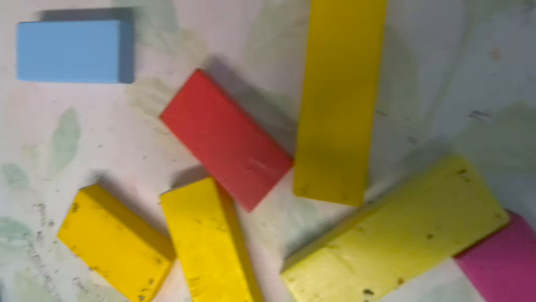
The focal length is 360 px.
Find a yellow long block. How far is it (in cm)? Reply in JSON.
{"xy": [442, 211], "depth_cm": 14.1}
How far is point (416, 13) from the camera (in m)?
0.152
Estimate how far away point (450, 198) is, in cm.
14.0
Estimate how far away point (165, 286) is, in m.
0.188
